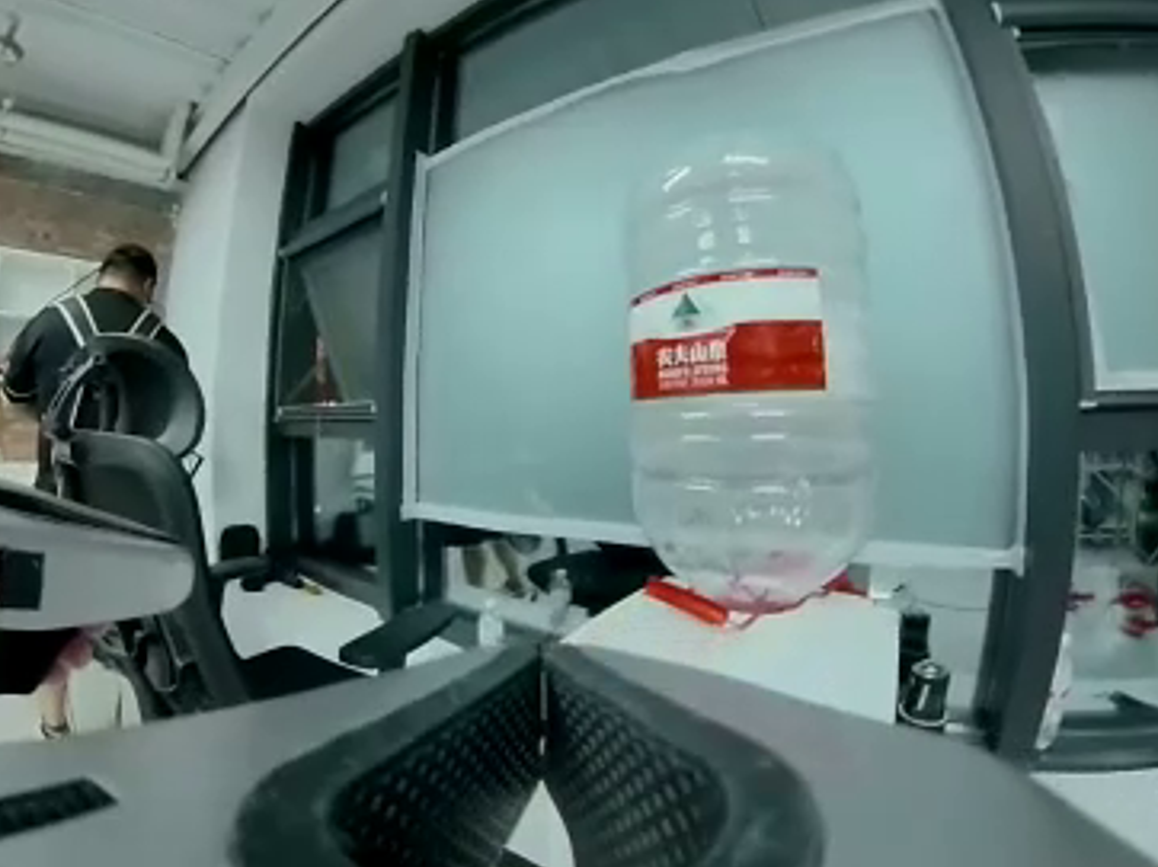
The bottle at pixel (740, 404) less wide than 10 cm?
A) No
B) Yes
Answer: A
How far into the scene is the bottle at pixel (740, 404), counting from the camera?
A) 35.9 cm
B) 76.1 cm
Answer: A
